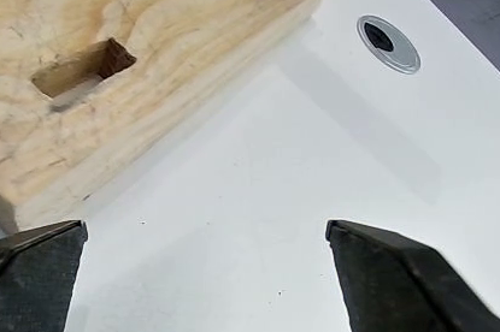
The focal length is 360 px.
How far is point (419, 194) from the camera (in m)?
0.210
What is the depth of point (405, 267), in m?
0.065
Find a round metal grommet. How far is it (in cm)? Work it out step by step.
Position in the image: (384, 39)
Edges: (361, 17), (415, 71)
Apparent size = √((415 - 361)² + (71 - 17)²) = 76 px
Physical size ≈ 5.9 cm
Depth = focal length · physical size / apparent size = 360 · 5.9 / 76 = 27.9 cm
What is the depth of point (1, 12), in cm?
12.5
